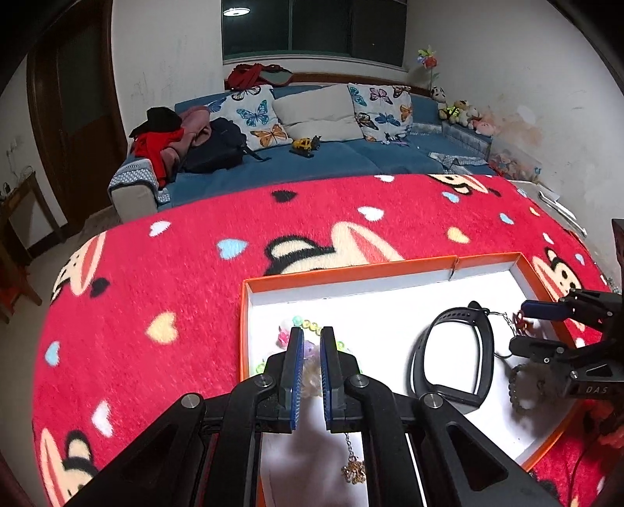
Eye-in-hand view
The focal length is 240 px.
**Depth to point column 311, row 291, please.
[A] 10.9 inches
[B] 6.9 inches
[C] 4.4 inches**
[B] 6.9 inches

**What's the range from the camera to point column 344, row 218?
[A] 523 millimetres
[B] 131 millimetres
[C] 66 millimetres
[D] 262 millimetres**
[D] 262 millimetres

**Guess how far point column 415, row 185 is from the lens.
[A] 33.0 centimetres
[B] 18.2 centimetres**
[A] 33.0 centimetres

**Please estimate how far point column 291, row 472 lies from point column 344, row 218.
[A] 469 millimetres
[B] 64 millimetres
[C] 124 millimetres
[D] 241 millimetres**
[D] 241 millimetres

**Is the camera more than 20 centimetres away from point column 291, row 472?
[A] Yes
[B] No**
[B] No

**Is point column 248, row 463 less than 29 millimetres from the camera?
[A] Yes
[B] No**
[B] No

